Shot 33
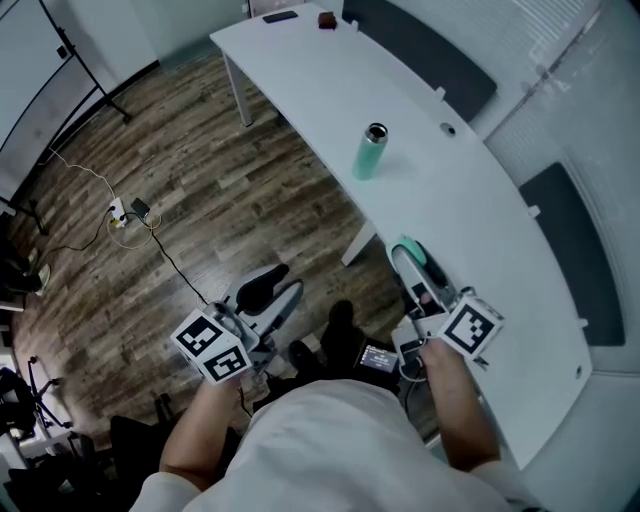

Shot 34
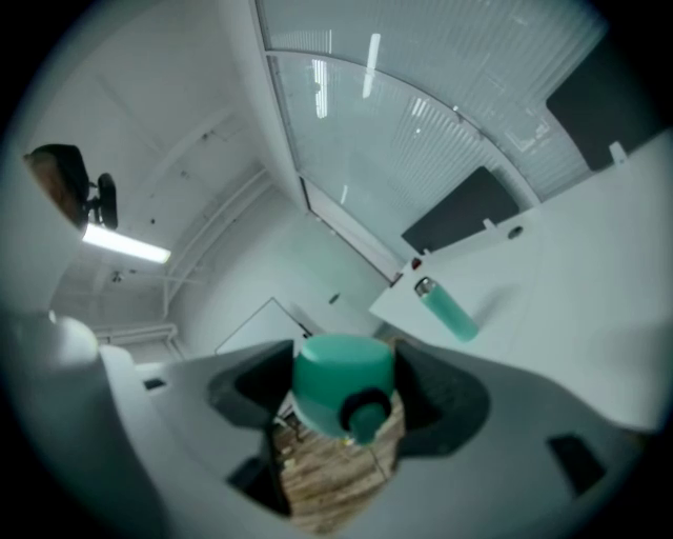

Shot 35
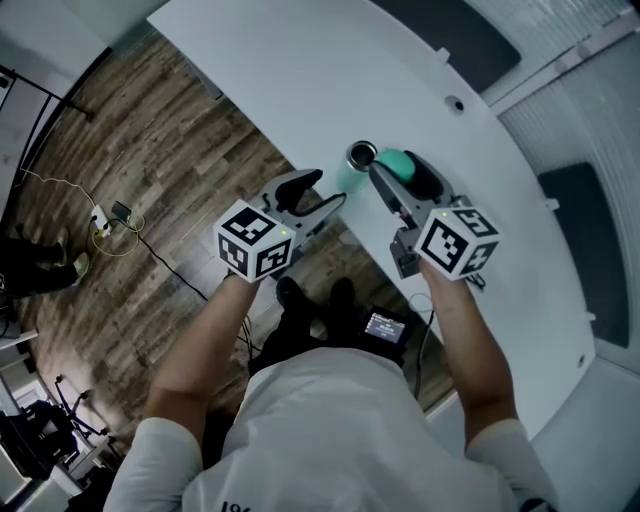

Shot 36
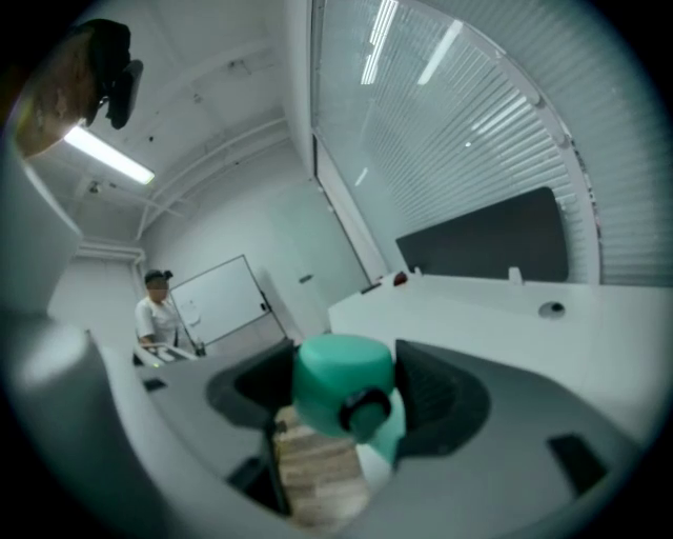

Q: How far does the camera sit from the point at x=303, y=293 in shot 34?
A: 2.80 m.
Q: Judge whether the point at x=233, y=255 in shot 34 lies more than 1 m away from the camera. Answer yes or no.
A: Yes.
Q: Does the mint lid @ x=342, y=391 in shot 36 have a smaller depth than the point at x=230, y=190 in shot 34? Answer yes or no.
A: Yes.
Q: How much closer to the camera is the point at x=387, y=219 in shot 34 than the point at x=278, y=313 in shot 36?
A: 1.28 m.
